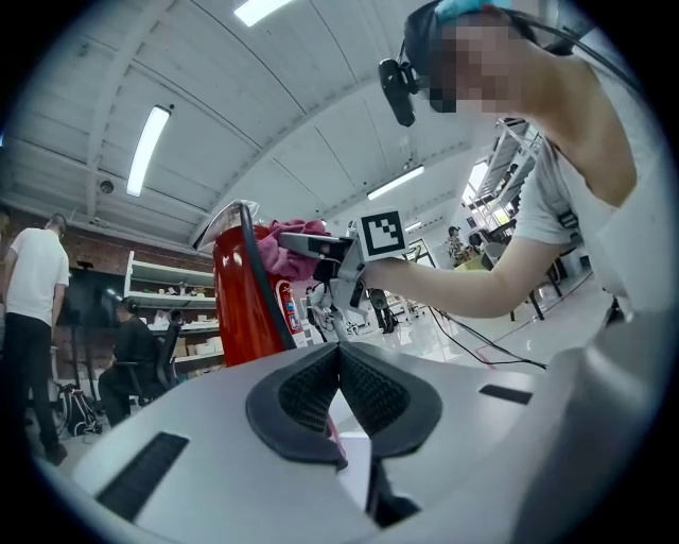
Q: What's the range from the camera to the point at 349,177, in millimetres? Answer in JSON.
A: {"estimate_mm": 2791}
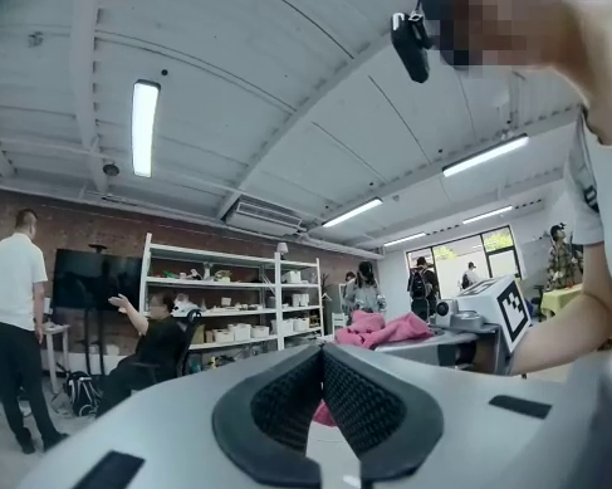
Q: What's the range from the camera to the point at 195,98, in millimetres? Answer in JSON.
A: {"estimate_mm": 1450}
